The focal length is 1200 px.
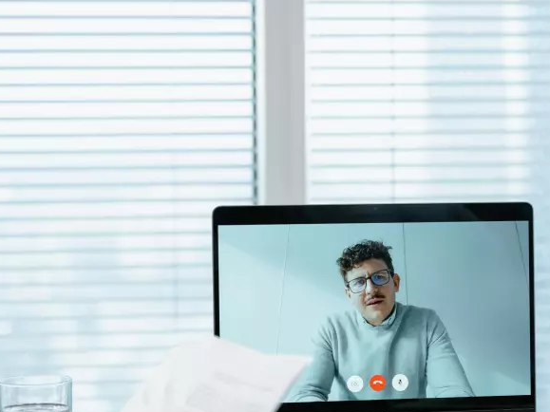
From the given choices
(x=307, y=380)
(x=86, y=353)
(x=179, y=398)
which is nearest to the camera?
(x=179, y=398)

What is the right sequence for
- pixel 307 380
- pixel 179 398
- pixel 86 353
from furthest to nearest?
pixel 86 353 > pixel 307 380 > pixel 179 398

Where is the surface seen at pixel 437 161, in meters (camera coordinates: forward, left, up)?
(2.59, -0.35, 0.10)

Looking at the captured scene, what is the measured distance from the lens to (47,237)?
2.55 meters

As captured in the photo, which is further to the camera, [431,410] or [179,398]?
[431,410]

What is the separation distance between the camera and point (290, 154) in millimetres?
2547

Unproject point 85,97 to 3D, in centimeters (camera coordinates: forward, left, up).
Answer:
(255, 40, 23)

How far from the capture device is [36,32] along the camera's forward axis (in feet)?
8.34

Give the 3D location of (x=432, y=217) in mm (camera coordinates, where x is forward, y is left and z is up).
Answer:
(1699, -224, -17)

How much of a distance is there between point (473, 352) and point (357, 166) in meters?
0.96

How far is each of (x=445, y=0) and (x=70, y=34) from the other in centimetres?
80

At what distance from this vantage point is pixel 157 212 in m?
2.57

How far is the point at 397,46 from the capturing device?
8.49ft

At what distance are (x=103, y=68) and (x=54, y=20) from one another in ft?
0.46

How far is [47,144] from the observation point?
2553mm

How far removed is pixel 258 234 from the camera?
1692 mm

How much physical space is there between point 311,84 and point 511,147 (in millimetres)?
459

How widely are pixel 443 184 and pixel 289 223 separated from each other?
3.18ft

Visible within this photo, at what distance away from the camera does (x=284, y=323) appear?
1653 mm

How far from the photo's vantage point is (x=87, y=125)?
8.38 feet

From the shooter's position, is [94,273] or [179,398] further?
[94,273]

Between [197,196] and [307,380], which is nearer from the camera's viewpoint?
[307,380]

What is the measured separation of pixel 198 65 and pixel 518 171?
0.73m
